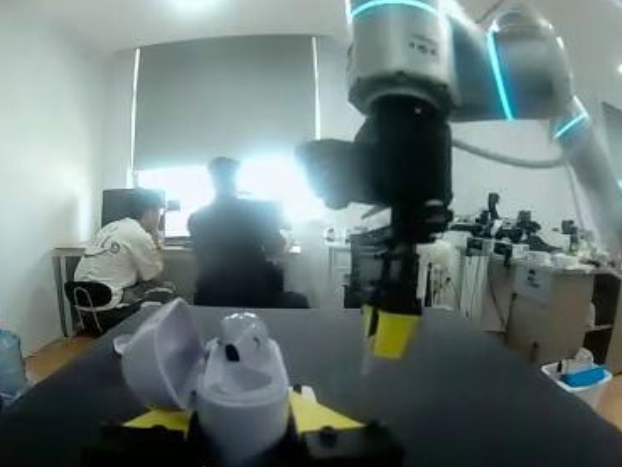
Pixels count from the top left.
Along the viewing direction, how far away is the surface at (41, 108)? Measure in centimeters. About 183 cm from the camera.
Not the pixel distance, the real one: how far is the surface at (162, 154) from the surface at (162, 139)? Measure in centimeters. 13 cm or so.
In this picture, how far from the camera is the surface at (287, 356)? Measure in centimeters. Its depth is about 48 cm.
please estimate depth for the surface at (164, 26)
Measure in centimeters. That's 234 cm.
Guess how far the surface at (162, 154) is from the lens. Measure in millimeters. Approximately 2713 mm.
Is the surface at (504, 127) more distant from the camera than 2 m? Yes.
